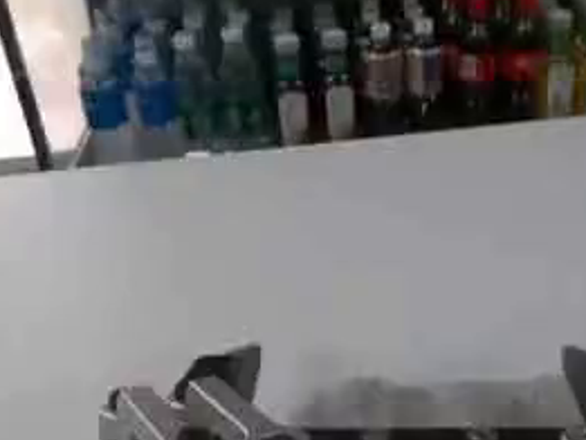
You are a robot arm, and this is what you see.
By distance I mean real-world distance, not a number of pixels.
How far from pixel x=427, y=81 is pixel x=362, y=66? A rough figure will do. Write numbers in words.
One hundred seven millimetres
What distance is pixel x=362, y=66 from the camera at? A rough figure will do. Write numbers in words.
One thousand one hundred fifty-seven millimetres
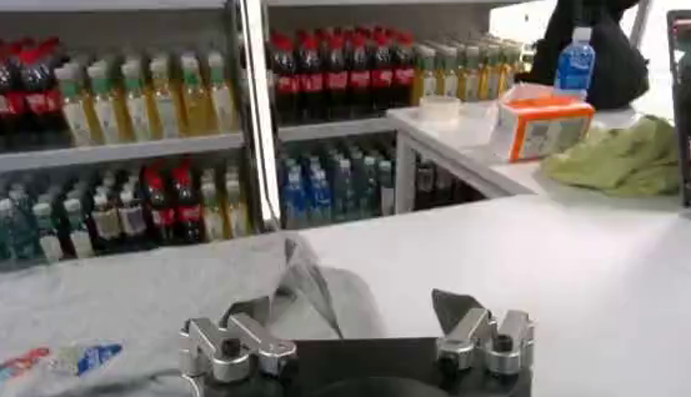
How far from pixel x=328, y=61 is pixel x=76, y=155? A rough figure will do. Write numbers in words.
Seven hundred seven millimetres
What distance is pixel x=76, y=155 from the camera at? A rough figure will do. Write numbers in words.
One thousand forty-two millimetres
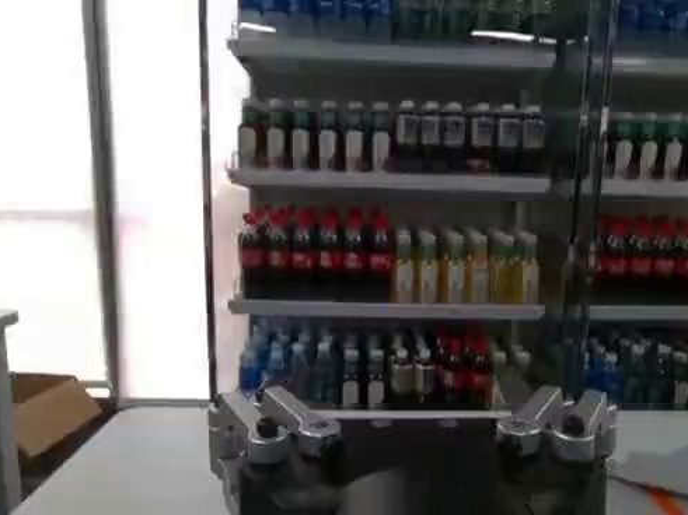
How far from pixel x=13, y=231 is pixel x=409, y=161? A rough figure will do. Write numbers in words.
One thousand seven hundred fourteen millimetres
What distance is pixel x=273, y=328 from the camera at? A rough figure will do. Write numbers in words.
One thousand five hundred sixteen millimetres
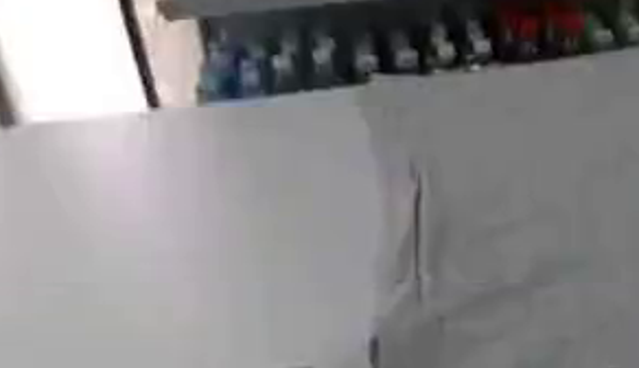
How far from pixel x=285, y=128 is pixel x=77, y=294? A rough figure will do. Write numbers in words.
One hundred ninety-four millimetres
What distance is pixel x=283, y=180 from the camera at? A rough figure will do. Write numbers in words.
Four hundred thirty-two millimetres
